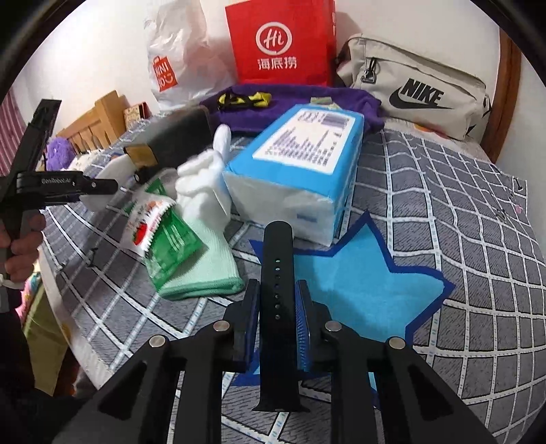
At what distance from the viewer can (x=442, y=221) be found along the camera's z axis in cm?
15.7

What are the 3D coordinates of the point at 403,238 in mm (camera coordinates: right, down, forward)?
(109, 6, 159)

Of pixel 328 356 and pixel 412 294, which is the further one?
pixel 412 294

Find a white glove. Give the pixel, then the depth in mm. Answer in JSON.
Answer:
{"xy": [205, 184], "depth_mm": 159}

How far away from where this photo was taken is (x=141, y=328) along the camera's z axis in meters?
0.13

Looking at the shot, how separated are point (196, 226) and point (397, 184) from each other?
207 mm

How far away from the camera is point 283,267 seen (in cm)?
12.6

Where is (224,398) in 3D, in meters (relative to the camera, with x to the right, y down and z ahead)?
(-0.034, 0.105, 0.099)

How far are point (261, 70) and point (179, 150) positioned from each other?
322 mm

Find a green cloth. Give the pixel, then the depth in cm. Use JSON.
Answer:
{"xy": [205, 270], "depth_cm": 14.5}

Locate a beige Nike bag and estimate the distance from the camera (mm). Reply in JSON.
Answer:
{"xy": [416, 92], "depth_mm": 275}

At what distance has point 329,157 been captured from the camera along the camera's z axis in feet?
0.48

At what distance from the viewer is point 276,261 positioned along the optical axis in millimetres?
130

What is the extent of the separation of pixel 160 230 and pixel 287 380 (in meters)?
0.15

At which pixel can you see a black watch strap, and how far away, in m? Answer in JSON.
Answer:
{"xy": [277, 307], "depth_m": 0.107}

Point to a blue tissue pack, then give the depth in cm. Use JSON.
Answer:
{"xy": [300, 171], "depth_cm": 14.0}

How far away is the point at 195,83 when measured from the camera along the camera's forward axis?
39.3 centimetres

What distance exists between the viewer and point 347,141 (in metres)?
0.16

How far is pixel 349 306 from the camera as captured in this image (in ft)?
0.43

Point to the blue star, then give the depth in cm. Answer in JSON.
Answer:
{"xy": [362, 290], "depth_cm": 13.7}

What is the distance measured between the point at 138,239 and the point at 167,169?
99 millimetres

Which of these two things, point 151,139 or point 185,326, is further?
point 151,139

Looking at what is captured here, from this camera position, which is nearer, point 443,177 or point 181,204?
point 181,204
